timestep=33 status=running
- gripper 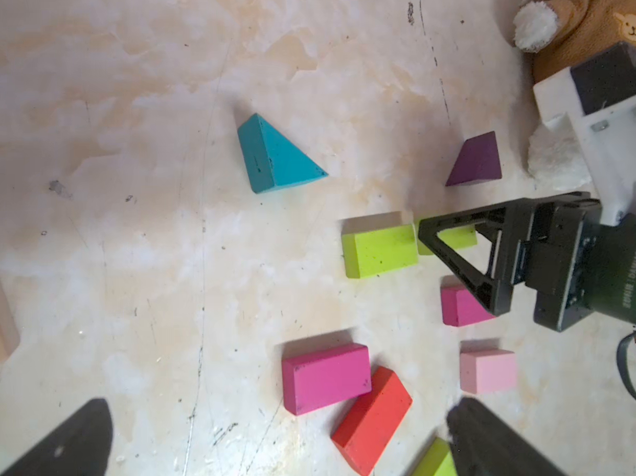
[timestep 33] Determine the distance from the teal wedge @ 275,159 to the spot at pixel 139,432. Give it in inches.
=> The straight-line distance between the teal wedge @ 275,159 and the spot at pixel 139,432 is 6.0 inches.
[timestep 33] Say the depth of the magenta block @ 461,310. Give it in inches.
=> The picture puts the magenta block @ 461,310 at a depth of 12.2 inches.
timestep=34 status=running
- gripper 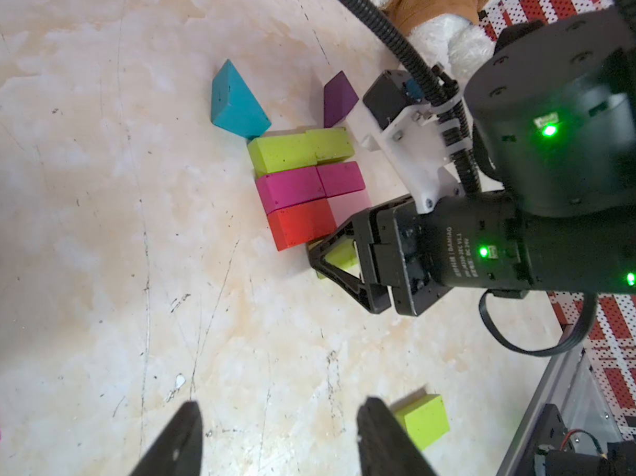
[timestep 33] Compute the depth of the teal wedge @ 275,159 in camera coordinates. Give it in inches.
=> The teal wedge @ 275,159 lies at roughly 7.8 inches from the camera.
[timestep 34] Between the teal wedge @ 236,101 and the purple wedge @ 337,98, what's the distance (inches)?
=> The segment joining the teal wedge @ 236,101 and the purple wedge @ 337,98 has a length of 5.4 inches.
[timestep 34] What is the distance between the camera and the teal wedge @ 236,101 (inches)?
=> Seen from the camera, the teal wedge @ 236,101 lies at a depth of 10.1 inches.
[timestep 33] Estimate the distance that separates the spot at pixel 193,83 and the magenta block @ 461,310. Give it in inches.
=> Straight-line distance, the spot at pixel 193,83 to the magenta block @ 461,310: 10.3 inches.
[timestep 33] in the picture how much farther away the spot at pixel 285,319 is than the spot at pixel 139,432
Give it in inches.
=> The depth of the spot at pixel 285,319 minus the depth of the spot at pixel 139,432 comes out to 2.1 inches.
